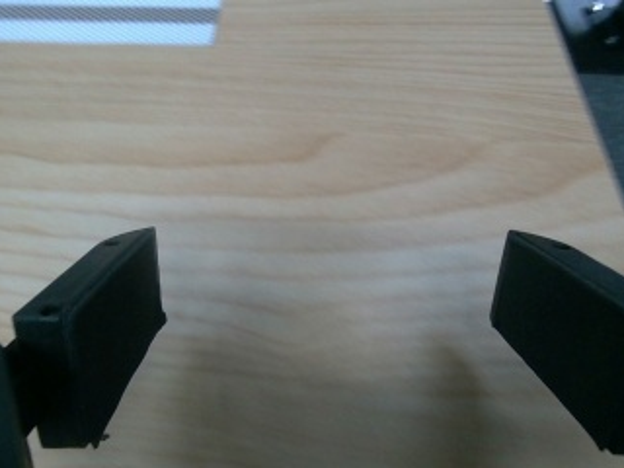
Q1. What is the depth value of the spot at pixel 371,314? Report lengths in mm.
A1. 120 mm

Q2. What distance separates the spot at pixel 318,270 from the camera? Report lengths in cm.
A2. 12.6 cm

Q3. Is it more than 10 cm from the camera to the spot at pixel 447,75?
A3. yes

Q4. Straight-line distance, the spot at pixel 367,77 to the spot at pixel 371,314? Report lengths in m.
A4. 0.096 m

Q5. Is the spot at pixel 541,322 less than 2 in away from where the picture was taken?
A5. no

